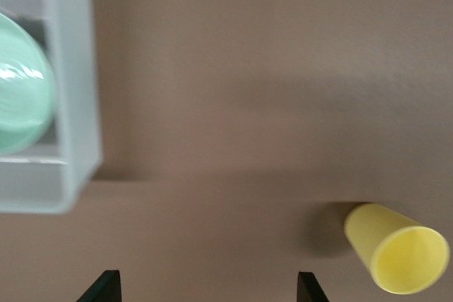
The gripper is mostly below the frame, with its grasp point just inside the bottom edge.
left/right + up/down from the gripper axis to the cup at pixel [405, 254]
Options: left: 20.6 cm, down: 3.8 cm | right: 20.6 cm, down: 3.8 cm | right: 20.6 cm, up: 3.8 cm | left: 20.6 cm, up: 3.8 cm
right: 20.6 cm, down: 3.8 cm
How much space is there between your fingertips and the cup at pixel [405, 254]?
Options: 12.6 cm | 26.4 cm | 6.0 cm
26.4 cm
